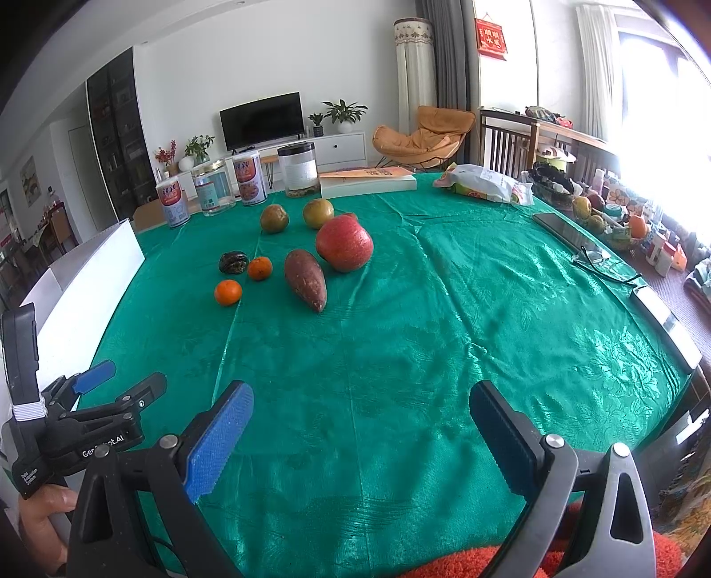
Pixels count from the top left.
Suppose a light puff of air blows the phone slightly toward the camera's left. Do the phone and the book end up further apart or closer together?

closer together

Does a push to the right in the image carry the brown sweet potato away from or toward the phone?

toward

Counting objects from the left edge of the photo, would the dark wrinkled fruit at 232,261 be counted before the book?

yes

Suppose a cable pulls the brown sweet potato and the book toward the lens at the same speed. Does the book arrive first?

no

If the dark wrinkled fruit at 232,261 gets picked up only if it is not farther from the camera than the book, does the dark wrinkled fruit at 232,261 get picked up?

yes

